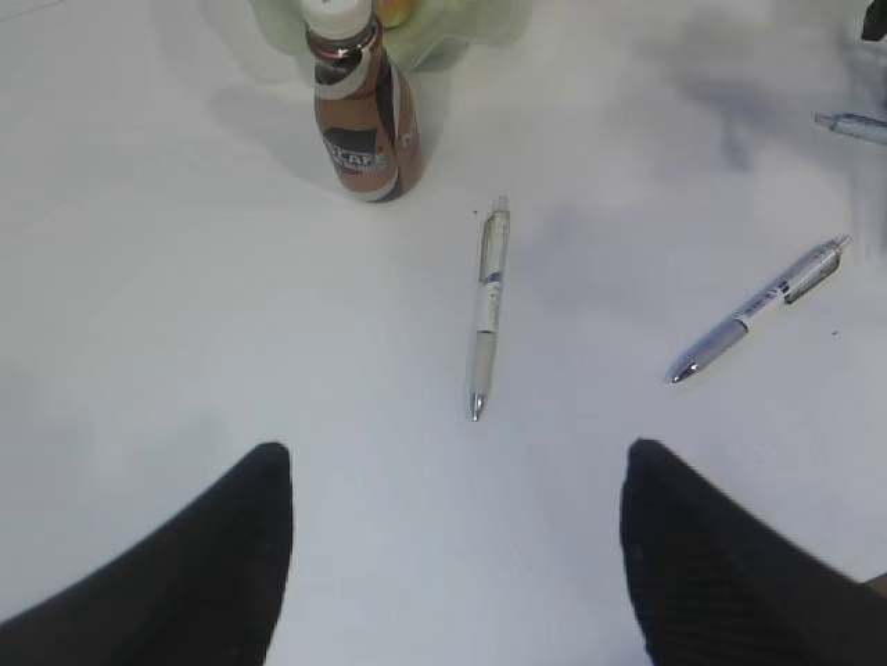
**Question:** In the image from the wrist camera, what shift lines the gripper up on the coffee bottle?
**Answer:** Jog 4.7 cm left and 4.1 cm up.

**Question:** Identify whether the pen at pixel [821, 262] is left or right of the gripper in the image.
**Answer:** Right, as far as I can tell.

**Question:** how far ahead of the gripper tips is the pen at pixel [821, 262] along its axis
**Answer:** It's 30.5 cm.

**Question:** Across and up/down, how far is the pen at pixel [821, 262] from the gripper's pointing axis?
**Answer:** You'd move 22.7 cm right and 5.1 cm down.

